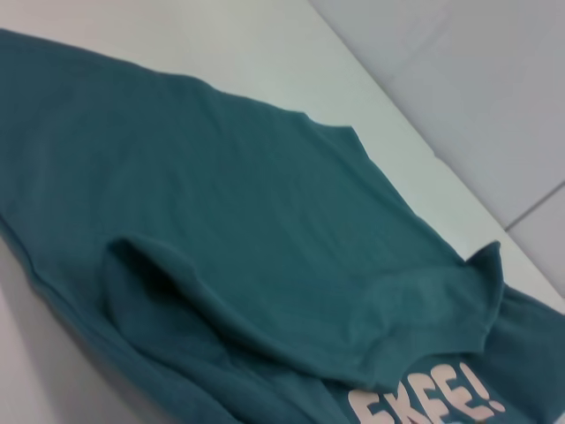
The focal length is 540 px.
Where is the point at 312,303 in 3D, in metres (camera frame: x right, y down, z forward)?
(0.026, 0.065, 0.396)

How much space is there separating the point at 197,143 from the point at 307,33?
653 millimetres

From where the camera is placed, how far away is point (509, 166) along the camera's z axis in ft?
3.15

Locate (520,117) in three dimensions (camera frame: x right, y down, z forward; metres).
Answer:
(0.426, -0.171, 0.951)

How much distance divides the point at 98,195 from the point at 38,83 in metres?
0.10

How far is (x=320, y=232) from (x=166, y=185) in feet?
0.52

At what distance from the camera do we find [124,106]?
0.42 meters

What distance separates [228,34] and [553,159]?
583 mm

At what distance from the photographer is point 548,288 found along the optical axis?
2.830ft

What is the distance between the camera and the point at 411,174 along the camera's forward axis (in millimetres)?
821

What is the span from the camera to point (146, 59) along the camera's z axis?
20.10 inches

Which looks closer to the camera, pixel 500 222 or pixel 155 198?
pixel 155 198

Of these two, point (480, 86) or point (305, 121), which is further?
point (480, 86)

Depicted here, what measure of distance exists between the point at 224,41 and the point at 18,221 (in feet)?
1.55

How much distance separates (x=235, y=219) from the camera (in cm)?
41.2

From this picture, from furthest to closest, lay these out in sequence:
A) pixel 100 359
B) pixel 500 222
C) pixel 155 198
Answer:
pixel 500 222
pixel 155 198
pixel 100 359

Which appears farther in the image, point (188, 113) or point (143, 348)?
point (188, 113)

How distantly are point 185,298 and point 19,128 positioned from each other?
0.471ft

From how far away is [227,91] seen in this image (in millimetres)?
578

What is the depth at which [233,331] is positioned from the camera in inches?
12.36

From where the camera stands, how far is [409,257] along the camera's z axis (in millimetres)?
567

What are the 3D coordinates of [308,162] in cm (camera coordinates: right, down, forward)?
(3.4, -5.6, 57.5)

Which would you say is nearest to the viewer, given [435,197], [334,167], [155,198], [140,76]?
[155,198]
